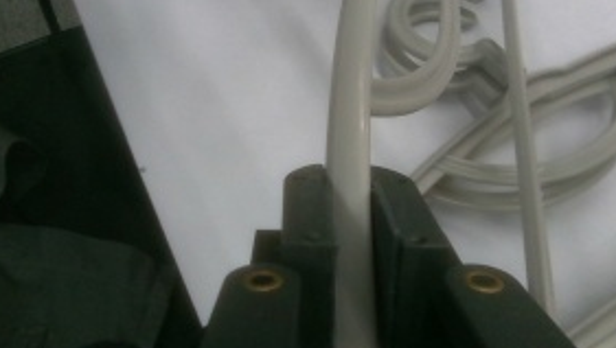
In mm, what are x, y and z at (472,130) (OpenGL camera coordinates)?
(74, 20, -215)

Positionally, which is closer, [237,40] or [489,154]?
[489,154]

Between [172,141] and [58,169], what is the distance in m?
0.13

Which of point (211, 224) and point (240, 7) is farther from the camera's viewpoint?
point (240, 7)

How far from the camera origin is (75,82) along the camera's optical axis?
0.37 meters

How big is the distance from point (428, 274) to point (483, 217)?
0.17 m

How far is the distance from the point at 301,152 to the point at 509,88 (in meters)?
0.10

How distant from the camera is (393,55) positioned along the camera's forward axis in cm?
25.4

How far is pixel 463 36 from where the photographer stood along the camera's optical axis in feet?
0.87

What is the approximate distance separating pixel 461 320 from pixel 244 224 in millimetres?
176

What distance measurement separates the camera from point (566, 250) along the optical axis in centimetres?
21.9

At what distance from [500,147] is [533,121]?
0.02m

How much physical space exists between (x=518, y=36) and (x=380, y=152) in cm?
10.4

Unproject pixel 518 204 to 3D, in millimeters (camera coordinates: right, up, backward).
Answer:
(94, -14, -214)

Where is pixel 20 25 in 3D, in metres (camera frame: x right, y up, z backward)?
(-0.731, 0.380, -1.190)

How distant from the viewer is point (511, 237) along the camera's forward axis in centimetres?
22.3

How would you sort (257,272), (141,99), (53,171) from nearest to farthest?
(257,272) < (141,99) < (53,171)

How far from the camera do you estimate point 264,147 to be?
246 millimetres

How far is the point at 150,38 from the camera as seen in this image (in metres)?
0.28

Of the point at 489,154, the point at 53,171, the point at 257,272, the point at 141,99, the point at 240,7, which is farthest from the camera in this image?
the point at 53,171

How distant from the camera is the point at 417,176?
0.682 ft

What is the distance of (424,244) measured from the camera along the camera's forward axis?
7.3cm

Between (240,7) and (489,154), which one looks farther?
(240,7)
